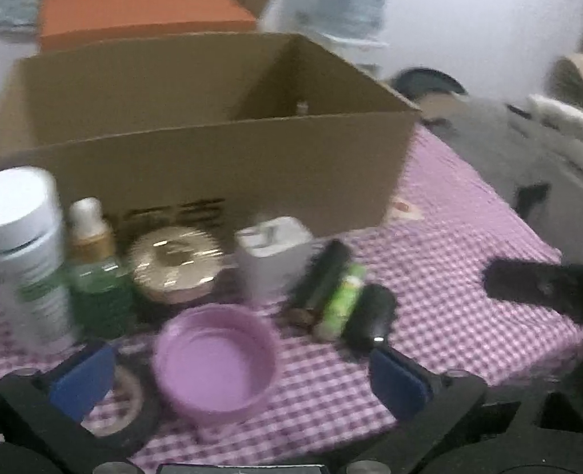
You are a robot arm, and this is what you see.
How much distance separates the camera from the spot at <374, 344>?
267 millimetres

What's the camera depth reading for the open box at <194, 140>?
247 millimetres

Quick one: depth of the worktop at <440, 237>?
380 millimetres

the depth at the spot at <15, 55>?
1153 millimetres

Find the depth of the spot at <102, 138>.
220 millimetres

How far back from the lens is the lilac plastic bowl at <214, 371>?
242 millimetres

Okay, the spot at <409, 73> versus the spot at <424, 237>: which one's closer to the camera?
the spot at <424, 237>

